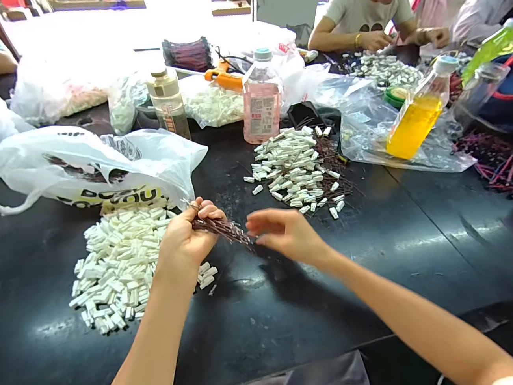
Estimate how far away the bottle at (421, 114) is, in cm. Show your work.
Opposite edges: (453, 57), (393, 156)
Physical size: about 26.8 cm
Size in pixels = sqrt((453 - 393)^2 + (156 - 57)^2) = 116 px
Focal length: about 240 px
Distance = focal length * physical size / size in pixels = 240 * 26.8 / 116 = 55.4 cm
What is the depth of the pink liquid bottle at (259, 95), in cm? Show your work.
Opposite edges: (259, 47), (261, 143)
Physical size: about 23.4 cm
Size in pixels = sqrt((261 - 259)^2 + (143 - 47)^2) = 96 px
Distance = focal length * physical size / size in pixels = 240 * 23.4 / 96 = 58.5 cm
